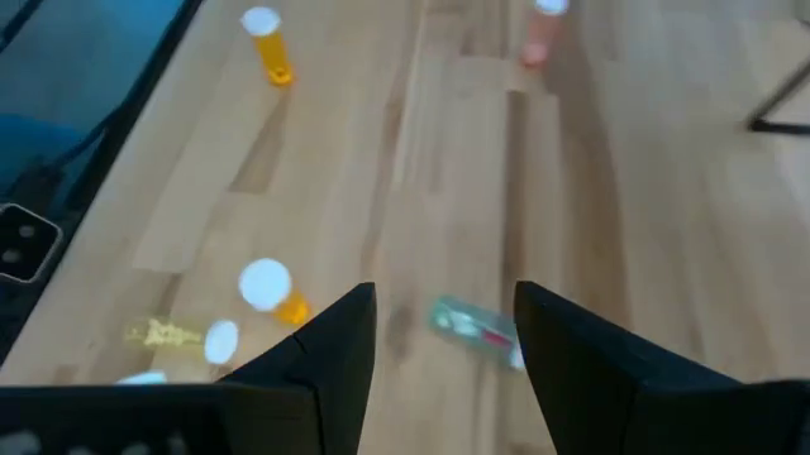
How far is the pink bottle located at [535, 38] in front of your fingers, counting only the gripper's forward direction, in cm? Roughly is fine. 30 cm
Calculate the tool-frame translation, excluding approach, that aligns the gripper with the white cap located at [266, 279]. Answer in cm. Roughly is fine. 9 cm to the left, 5 cm down
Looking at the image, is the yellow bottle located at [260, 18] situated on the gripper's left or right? Left
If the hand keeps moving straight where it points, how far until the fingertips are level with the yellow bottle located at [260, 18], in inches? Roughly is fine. 10 in
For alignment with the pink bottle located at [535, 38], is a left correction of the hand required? Nope
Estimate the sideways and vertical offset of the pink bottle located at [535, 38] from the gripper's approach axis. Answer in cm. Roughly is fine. 10 cm to the right, 9 cm up
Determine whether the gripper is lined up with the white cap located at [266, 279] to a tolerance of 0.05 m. Nope
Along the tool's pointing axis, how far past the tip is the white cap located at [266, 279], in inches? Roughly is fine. 4 in
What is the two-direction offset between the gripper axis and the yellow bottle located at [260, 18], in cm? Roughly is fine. 13 cm to the left, 10 cm up
